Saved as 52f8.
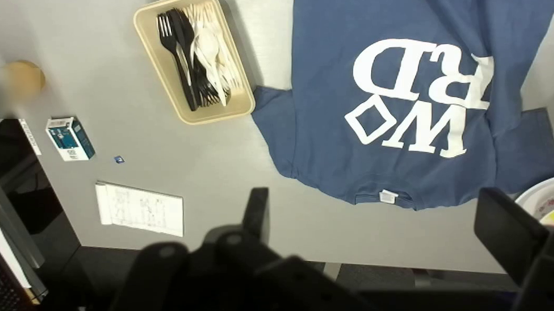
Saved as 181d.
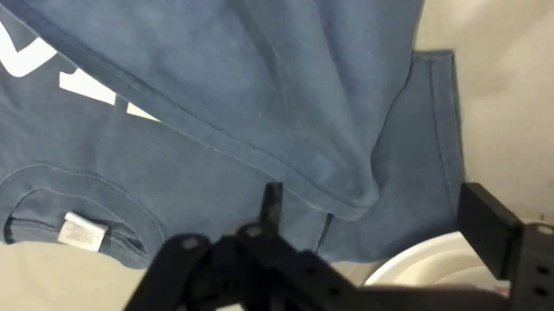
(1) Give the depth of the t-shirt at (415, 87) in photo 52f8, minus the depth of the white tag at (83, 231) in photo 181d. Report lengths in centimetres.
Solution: 35 cm
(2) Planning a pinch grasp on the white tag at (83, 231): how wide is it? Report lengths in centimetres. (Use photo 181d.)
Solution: 4 cm
